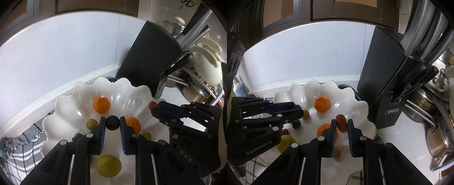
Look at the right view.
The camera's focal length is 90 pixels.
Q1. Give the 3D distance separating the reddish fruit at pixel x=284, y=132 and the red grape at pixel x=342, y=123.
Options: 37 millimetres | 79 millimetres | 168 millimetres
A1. 168 millimetres

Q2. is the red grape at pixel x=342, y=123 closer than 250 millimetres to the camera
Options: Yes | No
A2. Yes

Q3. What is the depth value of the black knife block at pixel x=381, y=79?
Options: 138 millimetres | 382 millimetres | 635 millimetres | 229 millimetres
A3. 138 millimetres

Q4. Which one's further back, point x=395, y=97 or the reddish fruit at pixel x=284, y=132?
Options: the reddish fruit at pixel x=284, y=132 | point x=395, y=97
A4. the reddish fruit at pixel x=284, y=132

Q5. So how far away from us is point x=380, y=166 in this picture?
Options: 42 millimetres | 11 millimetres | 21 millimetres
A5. 42 millimetres

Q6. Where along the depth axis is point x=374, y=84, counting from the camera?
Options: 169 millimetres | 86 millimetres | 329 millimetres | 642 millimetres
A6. 169 millimetres

